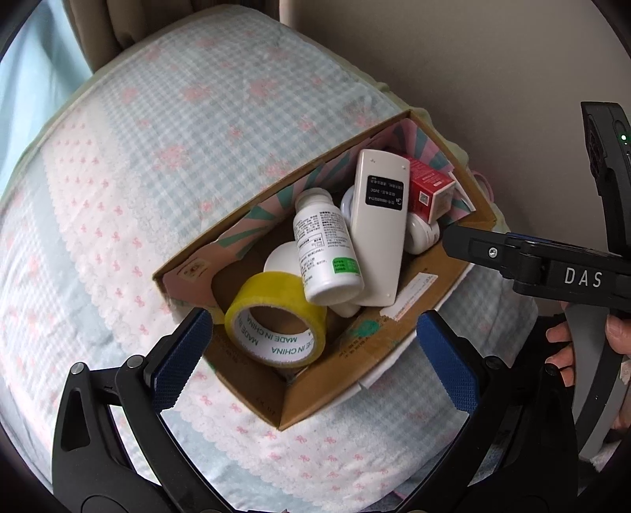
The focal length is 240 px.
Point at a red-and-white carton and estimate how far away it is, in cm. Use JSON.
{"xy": [428, 190], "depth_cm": 22.3}
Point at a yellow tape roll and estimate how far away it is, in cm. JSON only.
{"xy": [276, 316], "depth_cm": 26.5}
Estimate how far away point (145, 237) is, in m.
0.257
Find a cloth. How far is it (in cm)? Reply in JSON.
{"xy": [138, 178], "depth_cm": 26.6}
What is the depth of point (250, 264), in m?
0.270
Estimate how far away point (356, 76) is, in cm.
35.2
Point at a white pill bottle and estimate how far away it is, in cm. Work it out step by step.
Pixel: (325, 247)
Opposite edges: (297, 254), (350, 240)
Size in pixels = √((350 - 297)² + (254 - 240)²) = 55 px
Actual size ≈ 4.6 cm
Depth = focal length · actual size / size in pixels = 240 · 4.6 / 55 = 20.1 cm
